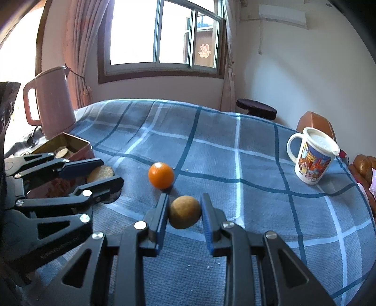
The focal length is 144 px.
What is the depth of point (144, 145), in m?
0.28
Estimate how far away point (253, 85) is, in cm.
196.8
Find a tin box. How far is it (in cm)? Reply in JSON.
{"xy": [77, 143], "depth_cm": 23.4}
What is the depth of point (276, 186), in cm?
21.3
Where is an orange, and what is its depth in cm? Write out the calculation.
Position in the image: (161, 175)
Opposite edges: (157, 162), (165, 189)
Apparent span = sqrt((165 - 157)^2 + (189 - 162)^2) = 28 px
Physical span ≈ 3.9 cm
Depth = focal length * physical span / apparent span = 144 * 3.9 / 28 = 20.1 cm
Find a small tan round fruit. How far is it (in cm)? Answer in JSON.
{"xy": [185, 215], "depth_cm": 10.1}
